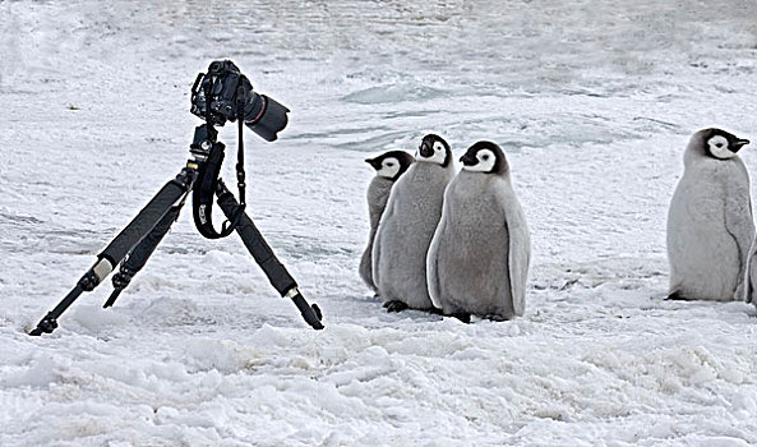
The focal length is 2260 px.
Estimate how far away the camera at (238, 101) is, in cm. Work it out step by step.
Endpoints: (196, 79), (286, 126)
Actual size ≈ 29.8 cm
Size in pixels = √((286 − 196)² + (126 − 79)²) = 102 px
Depth = focal length × actual size / size in pixels = 2260 × 29.8 / 102 = 660.3 cm
